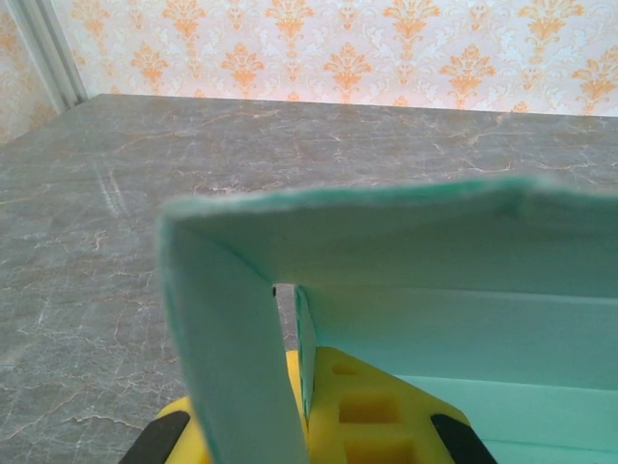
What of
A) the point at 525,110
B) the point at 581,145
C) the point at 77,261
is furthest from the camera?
the point at 525,110

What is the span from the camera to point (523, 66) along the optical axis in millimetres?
430

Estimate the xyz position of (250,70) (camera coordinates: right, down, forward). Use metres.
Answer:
(-0.072, -0.218, 0.508)

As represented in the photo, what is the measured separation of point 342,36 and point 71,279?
0.393 meters

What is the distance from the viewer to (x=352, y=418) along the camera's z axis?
7.2 cm

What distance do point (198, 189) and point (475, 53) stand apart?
1.149ft

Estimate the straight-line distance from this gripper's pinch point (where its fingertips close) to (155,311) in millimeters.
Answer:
164

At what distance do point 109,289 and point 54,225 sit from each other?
0.104 meters

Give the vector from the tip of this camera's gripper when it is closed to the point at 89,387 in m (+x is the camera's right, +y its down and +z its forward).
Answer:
(-0.111, 0.044, 0.099)

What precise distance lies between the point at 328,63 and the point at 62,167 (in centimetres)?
32.8

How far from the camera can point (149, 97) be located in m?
0.535

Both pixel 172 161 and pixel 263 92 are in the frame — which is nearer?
pixel 172 161

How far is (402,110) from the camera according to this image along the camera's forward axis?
45.4 cm

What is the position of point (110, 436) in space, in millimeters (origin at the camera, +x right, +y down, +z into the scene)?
(-89, 94, 173)

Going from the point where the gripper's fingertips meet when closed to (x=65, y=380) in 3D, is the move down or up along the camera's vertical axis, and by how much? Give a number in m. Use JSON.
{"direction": "down", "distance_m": 0.042}

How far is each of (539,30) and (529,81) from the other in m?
0.054

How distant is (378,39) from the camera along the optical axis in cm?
44.8

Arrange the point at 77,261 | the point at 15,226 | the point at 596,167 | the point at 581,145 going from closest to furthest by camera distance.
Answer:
the point at 77,261 < the point at 15,226 < the point at 596,167 < the point at 581,145

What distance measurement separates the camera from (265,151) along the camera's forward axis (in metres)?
0.388

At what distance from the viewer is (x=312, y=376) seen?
7.7cm

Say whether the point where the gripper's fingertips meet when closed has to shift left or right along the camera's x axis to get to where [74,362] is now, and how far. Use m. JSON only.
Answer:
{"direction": "left", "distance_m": 0.126}

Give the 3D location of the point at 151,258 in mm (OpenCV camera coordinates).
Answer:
(-108, 18, 267)

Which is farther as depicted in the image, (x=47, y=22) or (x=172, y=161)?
(x=47, y=22)

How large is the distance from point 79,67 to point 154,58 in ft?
0.437

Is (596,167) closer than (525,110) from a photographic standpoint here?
Yes

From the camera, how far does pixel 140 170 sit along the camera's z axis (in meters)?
0.369

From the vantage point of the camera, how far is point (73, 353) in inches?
8.22
